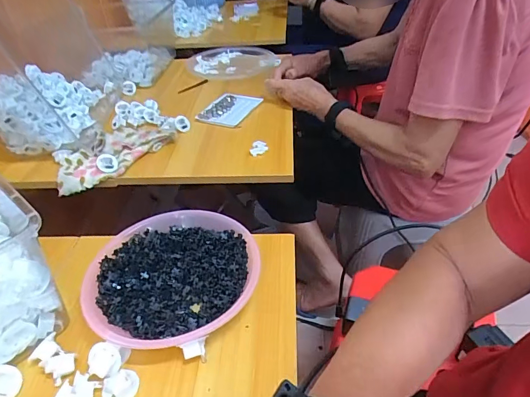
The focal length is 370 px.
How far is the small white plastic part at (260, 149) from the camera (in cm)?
68.6
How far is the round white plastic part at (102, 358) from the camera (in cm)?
36.4
